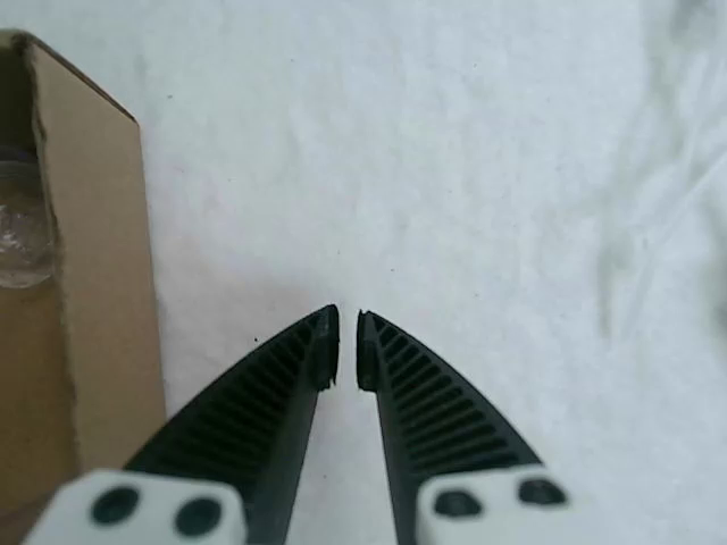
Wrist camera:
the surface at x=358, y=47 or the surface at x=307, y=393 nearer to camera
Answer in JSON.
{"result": "surface at x=307, y=393"}
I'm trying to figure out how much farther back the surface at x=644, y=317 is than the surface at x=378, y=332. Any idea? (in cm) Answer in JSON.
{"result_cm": 3.1}
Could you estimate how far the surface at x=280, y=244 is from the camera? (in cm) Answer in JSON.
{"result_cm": 16.1}
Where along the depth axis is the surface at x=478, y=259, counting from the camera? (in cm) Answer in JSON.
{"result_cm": 16.1}
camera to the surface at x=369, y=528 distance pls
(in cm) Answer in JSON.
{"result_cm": 15.3}
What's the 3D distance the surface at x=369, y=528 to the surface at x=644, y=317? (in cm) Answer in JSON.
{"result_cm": 10.6}
